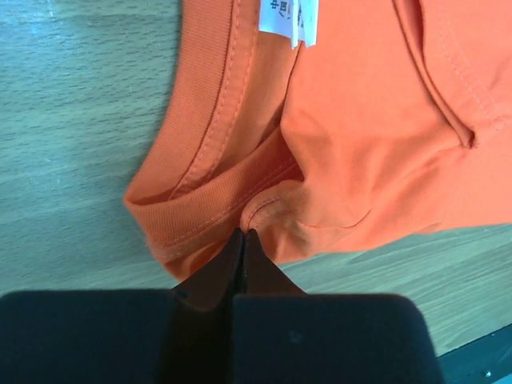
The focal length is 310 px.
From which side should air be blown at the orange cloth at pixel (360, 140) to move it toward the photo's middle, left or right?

right

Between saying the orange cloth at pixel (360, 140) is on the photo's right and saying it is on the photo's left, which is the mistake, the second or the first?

the second

